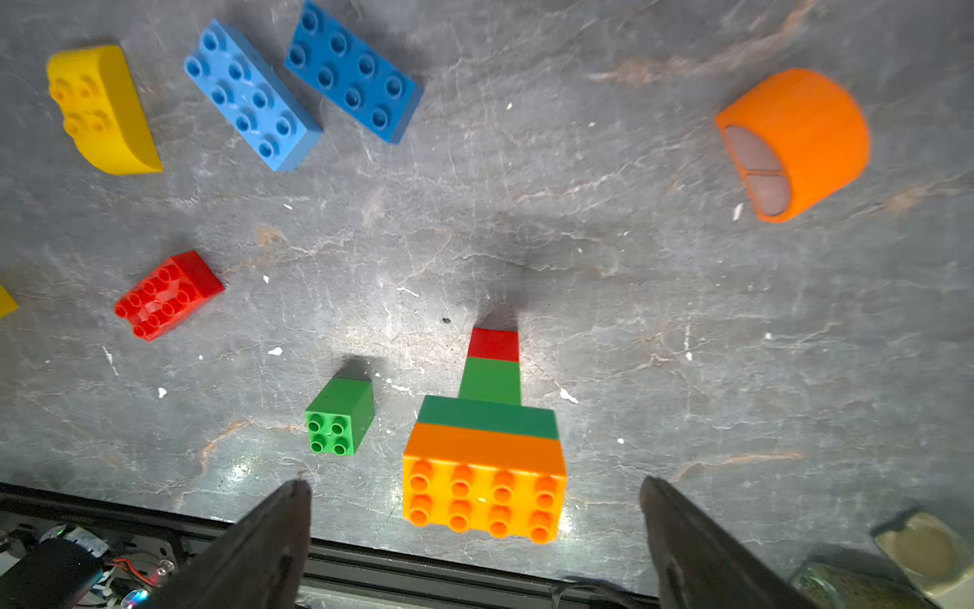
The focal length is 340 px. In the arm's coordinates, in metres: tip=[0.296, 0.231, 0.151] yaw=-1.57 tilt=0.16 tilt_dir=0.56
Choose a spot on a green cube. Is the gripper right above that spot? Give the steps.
Green cube: pixel (492, 379)
Where the gripper would land: (497, 309)
Gap right in the picture ≈ -0.001 m
Gap up in the picture ≈ -0.016 m
Picture right, in the arm's axes = (cos(yaw), sin(yaw)) = (cos(-1.57), sin(-1.57)) = (0.001, -1.000)
Picture up, in the arm's axes = (-sin(yaw), cos(yaw)) = (1.000, 0.001)
Move = gap right × picture right + gap up × picture up = -0.001 × (0.001, -1.000) + (-0.016) × (1.000, 0.001) = (-0.016, 0.001) m
New position = tip + move = (0.296, 0.231) + (-0.016, 0.001) = (0.280, 0.232) m
Distance to move = √((-0.016)² + 0.001²) = 0.016 m
Lined up (within 0.02 m)? 0.016 < 0.02, so yes
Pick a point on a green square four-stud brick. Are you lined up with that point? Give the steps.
Green square four-stud brick: pixel (340, 415)
Where the gripper would land: (497, 309)
Gap right in the picture ≈ -0.102 m
Gap up in the picture ≈ -0.060 m
Picture right, in the arm's axes = (cos(yaw), sin(yaw)) = (cos(-1.57), sin(-1.57)) = (0.001, -1.000)
Picture up, in the arm's axes = (-sin(yaw), cos(yaw)) = (1.000, 0.001)
Move = gap right × picture right + gap up × picture up = -0.102 × (0.001, -1.000) + (-0.060) × (1.000, 0.001) = (-0.060, 0.102) m
New position = tip + move = (0.296, 0.231) + (-0.060, 0.102) = (0.236, 0.333) m
Distance to move = √((-0.060)² + 0.102²) = 0.118 m
Lined up (within 0.02 m)? 0.118 ≥ 0.02, so no
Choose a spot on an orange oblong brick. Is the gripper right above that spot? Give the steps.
Orange oblong brick: pixel (793, 130)
Where the gripper would land: (497, 309)
Gap right in the picture ≈ 0.132 m
Gap up in the picture ≈ 0.098 m
Picture right, in the arm's axes = (cos(yaw), sin(yaw)) = (cos(-1.57), sin(-1.57)) = (0.001, -1.000)
Picture up, in the arm's axes = (-sin(yaw), cos(yaw)) = (1.000, 0.001)
Move = gap right × picture right + gap up × picture up = 0.132 × (0.001, -1.000) + 0.098 × (1.000, 0.001) = (0.098, -0.132) m
New position = tip + move = (0.296, 0.231) + (0.098, -0.132) = (0.394, 0.099) m
Distance to move = √(0.098² + (-0.132)²) = 0.164 m
Lined up (within 0.02 m)? 0.164 ≥ 0.02, so no
